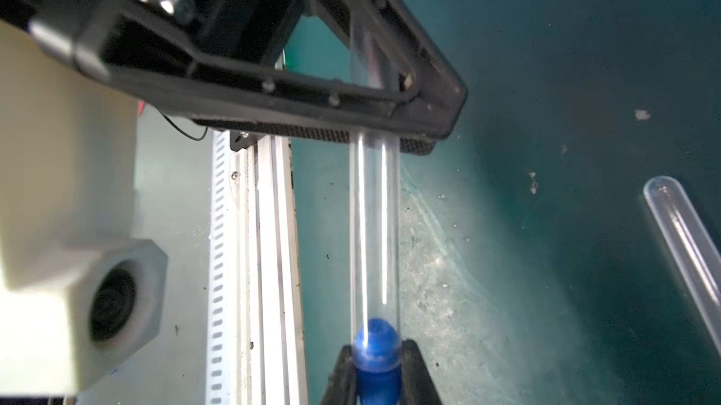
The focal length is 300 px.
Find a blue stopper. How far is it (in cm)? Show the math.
Position in the image: (375, 359)
Edge pixels: (357, 368), (400, 367)
Apparent size = √((400 − 357)² + (368 − 367)²) = 43 px
Actual size ≈ 1.2 cm
Depth = focal length × actual size / apparent size = 300 × 1.2 / 43 = 8.4 cm
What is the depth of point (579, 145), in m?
0.171
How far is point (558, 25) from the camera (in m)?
0.193
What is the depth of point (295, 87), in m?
0.074
